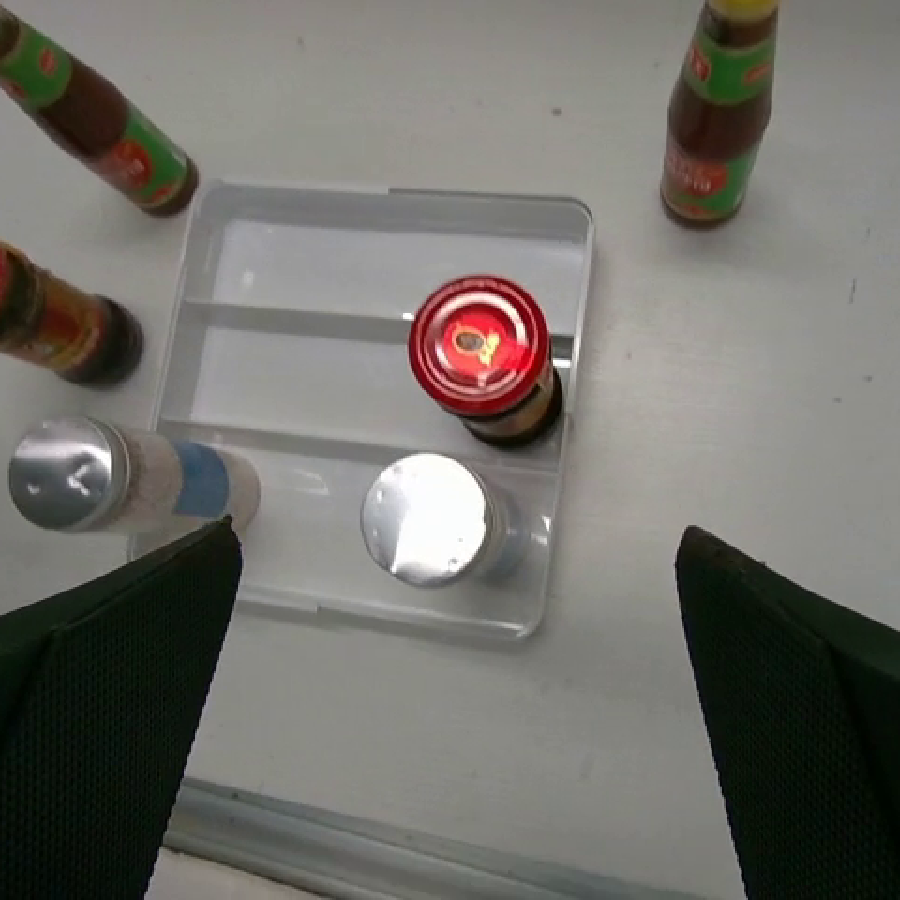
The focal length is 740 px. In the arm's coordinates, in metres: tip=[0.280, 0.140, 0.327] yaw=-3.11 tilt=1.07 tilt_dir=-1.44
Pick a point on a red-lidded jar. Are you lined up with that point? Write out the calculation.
Red-lidded jar: at (479, 342)
Going straight down, the gripper lands at: (573, 576)
Error right in the image ≈ -0.031 m
Error up in the image ≈ 0.104 m
Image right, in the arm's axes = (cos(yaw), sin(yaw)) = (cos(-3.11), sin(-3.11)) = (-1.000, -0.032)
Image up, in the arm's axes = (-sin(yaw), cos(yaw)) = (0.032, -1.000)
Move = error right * image right + error up * image up = -0.031 * (-1.000, -0.032) + 0.104 * (0.032, -1.000) = (0.034, -0.103) m
Target = tip + move = (0.280, 0.140) + (0.034, -0.103) = (0.314, 0.037) m
Distance to move = sqrt(0.034^2 + (-0.103)^2) = 0.108 m
Lined up (within 0.02 m)? 0.108 >= 0.02, so no
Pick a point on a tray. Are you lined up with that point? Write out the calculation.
Tray: at (304, 285)
Going straight down, the gripper lands at: (573, 576)
Error right in the image ≈ -0.181 m
Error up in the image ≈ 0.198 m
Image right, in the arm's axes = (cos(yaw), sin(yaw)) = (cos(-3.11), sin(-3.11)) = (-1.000, -0.032)
Image up, in the arm's axes = (-sin(yaw), cos(yaw)) = (0.032, -1.000)
Move = error right * image right + error up * image up = -0.181 * (-1.000, -0.032) + 0.198 * (0.032, -1.000) = (0.187, -0.192) m
Target = tip + move = (0.280, 0.140) + (0.187, -0.192) = (0.467, -0.052) m
Distance to move = sqrt(0.187^2 + (-0.192)^2) = 0.268 m
Lined up (within 0.02 m)? 0.268 >= 0.02, so no
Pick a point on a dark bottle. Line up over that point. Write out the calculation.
Dark bottle: at (720, 104)
Going straight down, the gripper lands at: (573, 576)
Error right in the image ≈ 0.085 m
Error up in the image ≈ 0.223 m
Image right, in the arm's axes = (cos(yaw), sin(yaw)) = (cos(-3.11), sin(-3.11)) = (-1.000, -0.032)
Image up, in the arm's axes = (-sin(yaw), cos(yaw)) = (0.032, -1.000)
Move = error right * image right + error up * image up = 0.085 * (-1.000, -0.032) + 0.223 * (0.032, -1.000) = (-0.078, -0.226) m
Target = tip + move = (0.280, 0.140) + (-0.078, -0.226) = (0.202, -0.086) m
Distance to move = sqrt((-0.078)^2 + (-0.226)^2) = 0.239 m
Lined up to begin with (within 0.02 m)? 0.239 >= 0.02, so no
